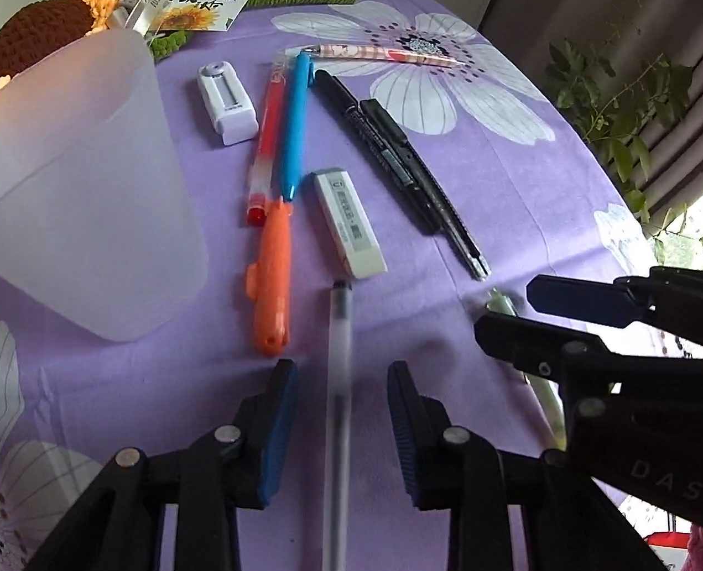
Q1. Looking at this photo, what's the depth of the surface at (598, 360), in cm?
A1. 7.5 centimetres

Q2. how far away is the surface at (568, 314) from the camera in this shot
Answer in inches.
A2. 5.2 inches

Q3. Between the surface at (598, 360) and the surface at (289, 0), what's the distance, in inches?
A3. 14.6 inches

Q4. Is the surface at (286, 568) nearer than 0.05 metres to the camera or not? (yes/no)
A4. no

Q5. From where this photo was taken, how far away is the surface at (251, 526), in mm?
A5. 101 millimetres

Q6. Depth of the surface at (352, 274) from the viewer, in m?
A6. 0.139 metres

